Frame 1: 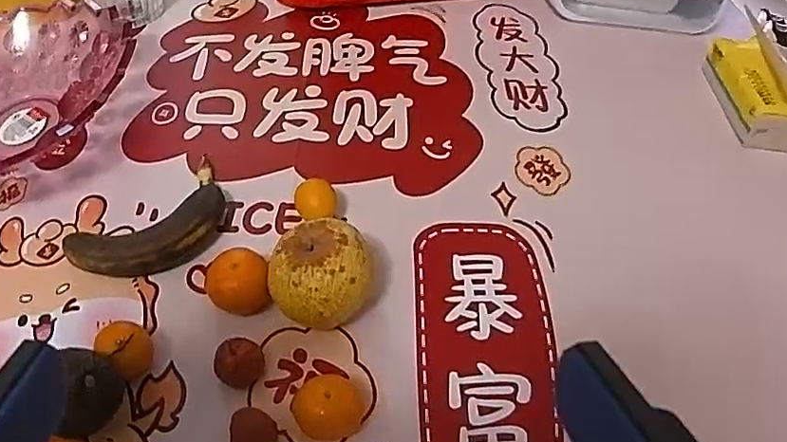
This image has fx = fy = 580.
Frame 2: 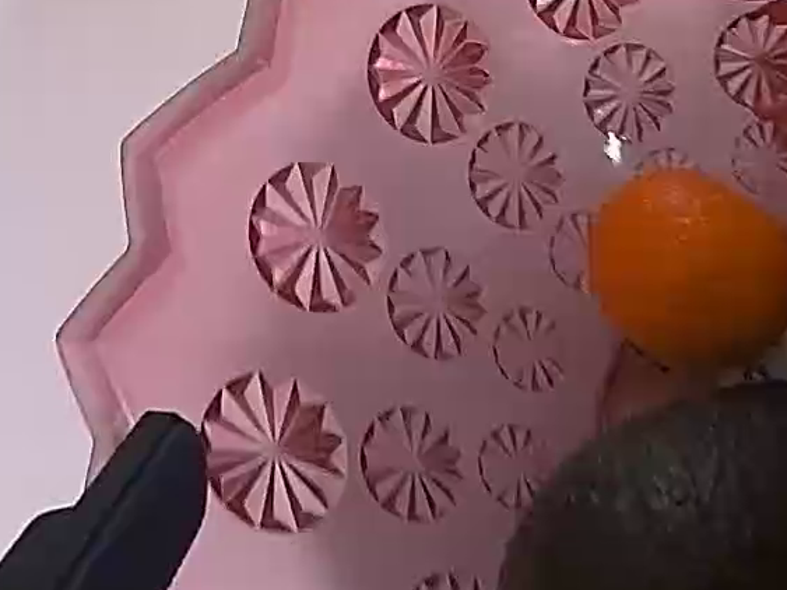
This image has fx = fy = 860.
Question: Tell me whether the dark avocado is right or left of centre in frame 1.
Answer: Left.

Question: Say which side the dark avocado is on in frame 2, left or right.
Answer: Right.

